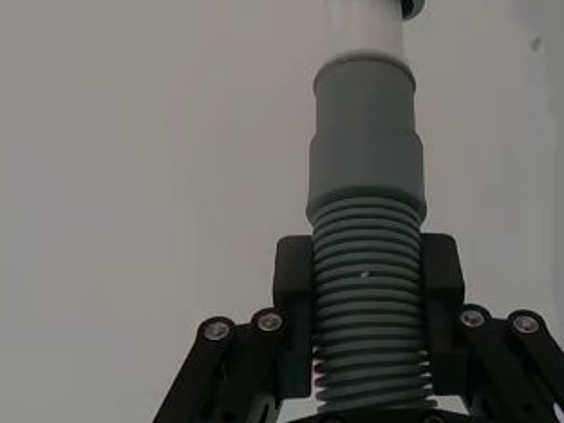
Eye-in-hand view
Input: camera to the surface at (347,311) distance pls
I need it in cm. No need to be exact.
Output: 15 centimetres
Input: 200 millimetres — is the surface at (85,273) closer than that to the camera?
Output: no
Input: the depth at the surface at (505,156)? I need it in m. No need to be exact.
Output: 0.25 metres
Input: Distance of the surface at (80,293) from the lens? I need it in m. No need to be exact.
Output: 0.37 metres
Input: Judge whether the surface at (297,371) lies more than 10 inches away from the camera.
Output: no
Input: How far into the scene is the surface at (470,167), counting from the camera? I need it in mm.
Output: 270 millimetres
